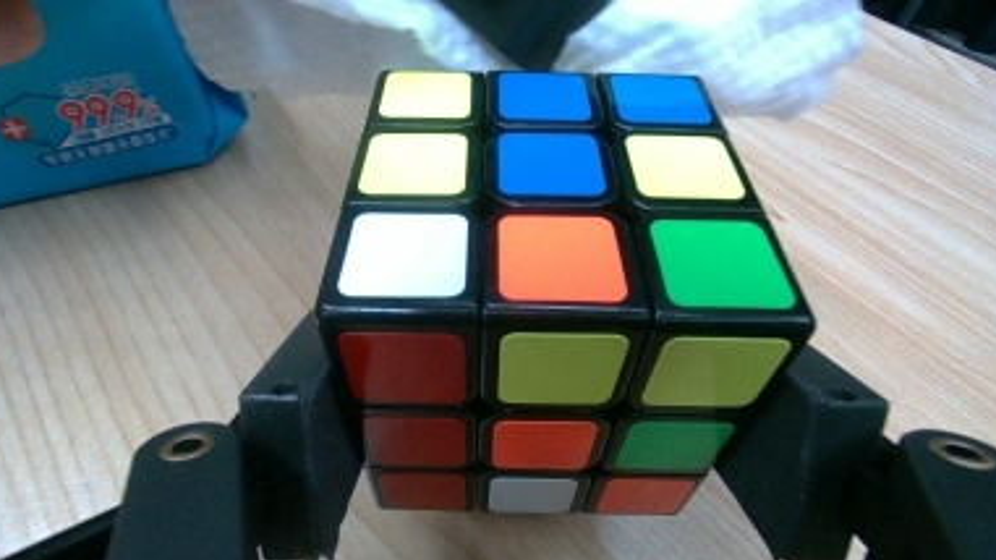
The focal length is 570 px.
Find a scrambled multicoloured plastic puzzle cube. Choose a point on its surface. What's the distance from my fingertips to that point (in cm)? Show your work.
Where the fingertips would meet: pixel (519, 346), depth ~ 11.2 cm
Scrambled multicoloured plastic puzzle cube: pixel (565, 317), depth ~ 5.6 cm
Ahead = object depth - fingertip depth = 5.6 - 11.2 = -5.6 cm
Right of the fingertips ~ 0.0 cm
Down from the fingertips ~ -0.6 cm
Total distance = sqrt(ahead**2 + right**2 + down**2) = sqrt((-5.6)**2 + 0.0**2 + (-0.6)**2) = 5.6 cm
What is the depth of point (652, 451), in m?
0.07
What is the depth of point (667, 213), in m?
0.07
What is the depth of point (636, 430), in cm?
7.1
